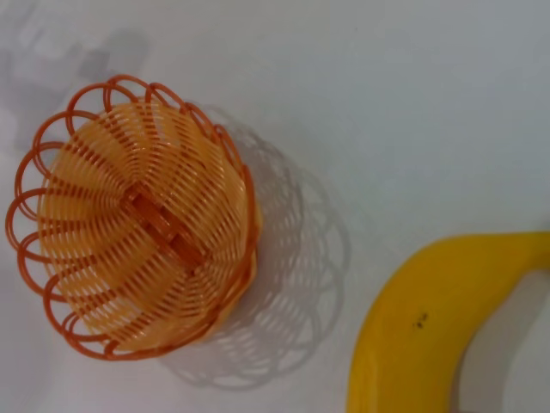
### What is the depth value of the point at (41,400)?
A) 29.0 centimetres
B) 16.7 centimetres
A)

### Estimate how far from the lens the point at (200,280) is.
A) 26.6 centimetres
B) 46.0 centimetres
A)

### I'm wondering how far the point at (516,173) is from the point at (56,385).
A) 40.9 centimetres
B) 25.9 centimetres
B)

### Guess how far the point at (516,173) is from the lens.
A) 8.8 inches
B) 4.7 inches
A)

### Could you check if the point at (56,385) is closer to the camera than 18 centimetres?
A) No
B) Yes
A)

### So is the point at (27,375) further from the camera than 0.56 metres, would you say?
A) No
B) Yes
A)

